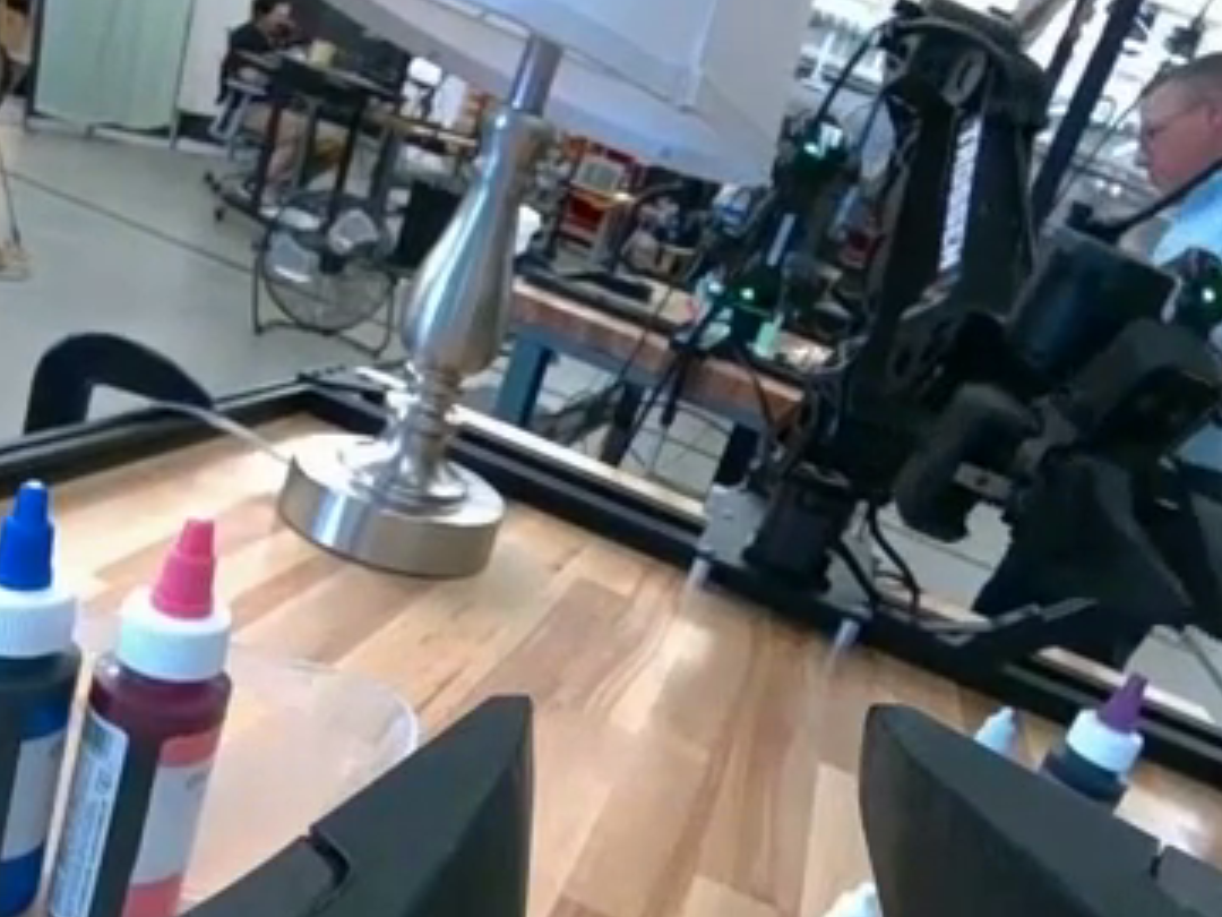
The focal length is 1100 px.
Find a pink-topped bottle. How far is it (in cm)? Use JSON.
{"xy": [154, 711], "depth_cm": 27.5}
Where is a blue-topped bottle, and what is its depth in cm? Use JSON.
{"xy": [5, 660], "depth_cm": 25.9}
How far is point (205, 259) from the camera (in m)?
4.940
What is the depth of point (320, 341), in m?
4.243
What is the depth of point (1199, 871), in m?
0.071
